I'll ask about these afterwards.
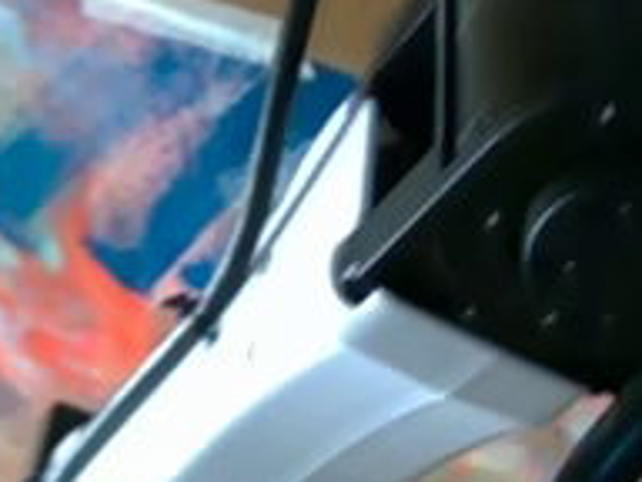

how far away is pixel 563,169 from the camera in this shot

approx. 14.7 centimeters

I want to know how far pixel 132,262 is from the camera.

approx. 99.2 centimeters

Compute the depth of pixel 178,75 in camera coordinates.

approx. 88.2 centimeters

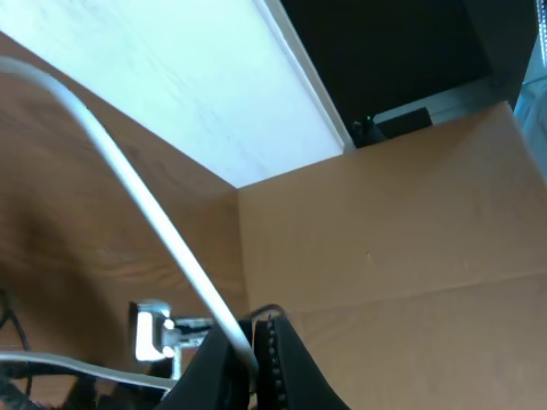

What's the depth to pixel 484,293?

approx. 83.7 centimeters

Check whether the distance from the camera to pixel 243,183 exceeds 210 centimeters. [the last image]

no

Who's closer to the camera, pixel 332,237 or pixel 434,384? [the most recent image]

pixel 434,384

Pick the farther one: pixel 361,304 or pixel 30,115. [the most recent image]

pixel 361,304

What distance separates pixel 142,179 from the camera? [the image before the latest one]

approx. 94.0 centimeters

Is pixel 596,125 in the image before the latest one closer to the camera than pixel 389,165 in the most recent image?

yes

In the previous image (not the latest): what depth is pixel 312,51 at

approx. 85.5 centimeters

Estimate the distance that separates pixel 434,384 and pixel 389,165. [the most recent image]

approx. 53.0 centimeters

